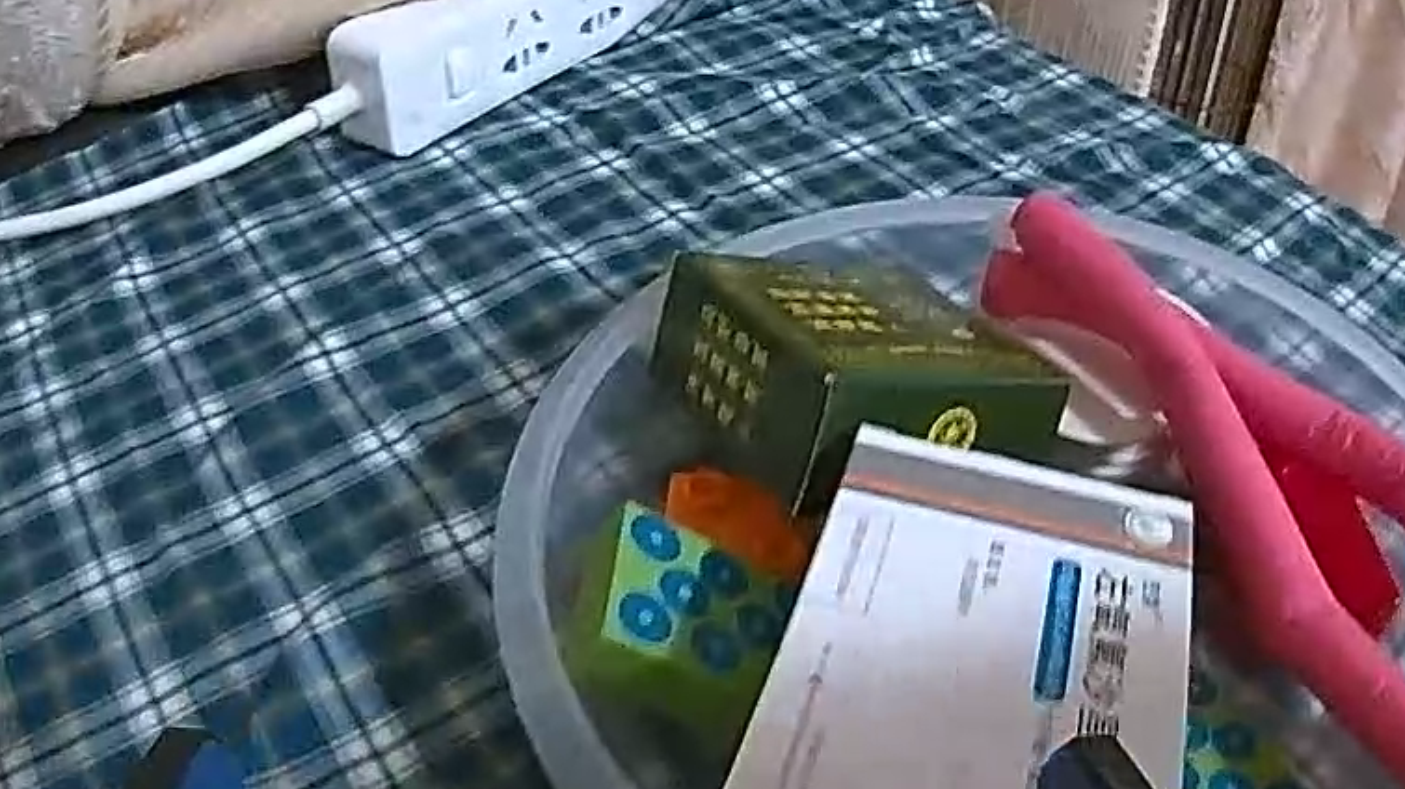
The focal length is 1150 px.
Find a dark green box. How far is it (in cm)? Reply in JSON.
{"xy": [789, 356], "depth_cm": 21.2}
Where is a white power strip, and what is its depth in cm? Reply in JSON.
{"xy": [479, 45], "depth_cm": 38.4}
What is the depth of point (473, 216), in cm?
35.2
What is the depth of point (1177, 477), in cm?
23.0
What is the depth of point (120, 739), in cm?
21.6
